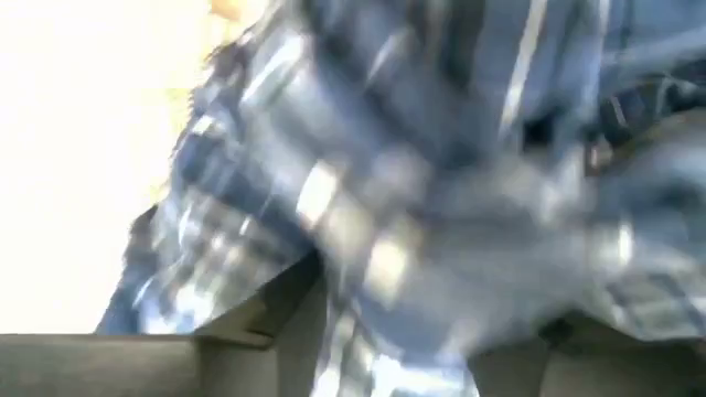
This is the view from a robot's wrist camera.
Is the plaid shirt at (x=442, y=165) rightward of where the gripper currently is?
Yes
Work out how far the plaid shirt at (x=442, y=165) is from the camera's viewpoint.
8.8 cm
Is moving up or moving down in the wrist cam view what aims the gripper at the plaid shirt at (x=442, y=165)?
Up
